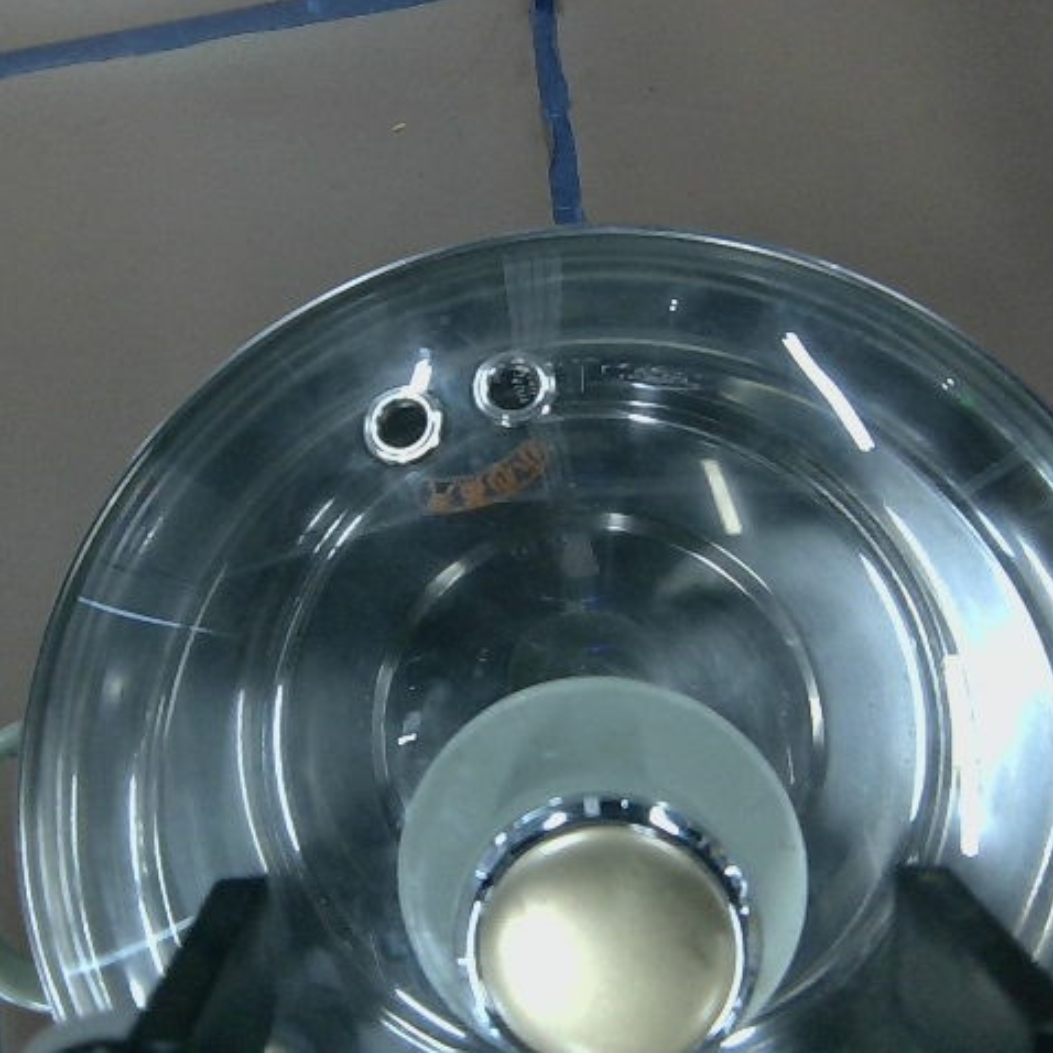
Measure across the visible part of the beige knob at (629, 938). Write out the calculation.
Real size ≈ 3.8 cm
Edges: (476, 938), (741, 938)
Size in pixels = 741 - 476 = 265 px
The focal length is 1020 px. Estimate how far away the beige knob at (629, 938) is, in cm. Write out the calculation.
Depth = focal length × real size / size in pixels = 1020 × 3.8 / 265 = 14.6 cm
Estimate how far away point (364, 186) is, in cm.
34.8
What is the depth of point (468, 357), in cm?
22.4
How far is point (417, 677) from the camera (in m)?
0.297
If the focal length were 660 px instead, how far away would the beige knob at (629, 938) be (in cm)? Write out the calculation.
Depth = focal length × real size / size in pixels = 660 × 3.8 / 265 = 9.5 cm
